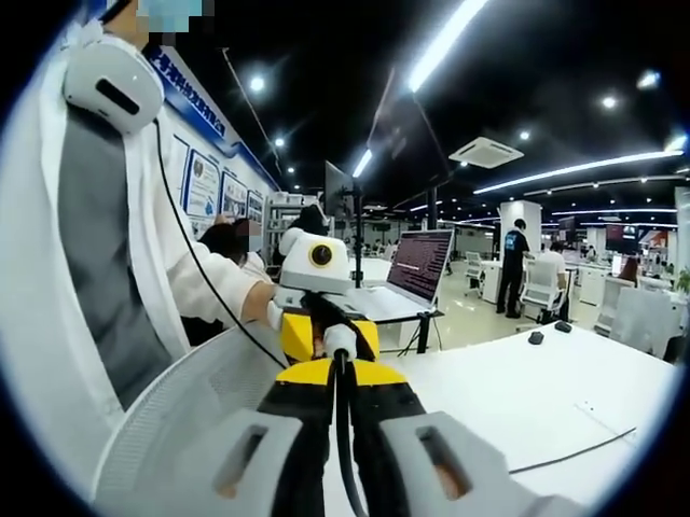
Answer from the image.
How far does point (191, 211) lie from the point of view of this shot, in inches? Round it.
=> 68 inches.
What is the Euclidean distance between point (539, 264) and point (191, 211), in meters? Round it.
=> 3.69 meters.
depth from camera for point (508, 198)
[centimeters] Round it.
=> 491 centimeters.
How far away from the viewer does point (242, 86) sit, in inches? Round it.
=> 75 inches.
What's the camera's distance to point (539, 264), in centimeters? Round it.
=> 190 centimeters.
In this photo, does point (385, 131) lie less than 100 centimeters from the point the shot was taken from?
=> Yes.
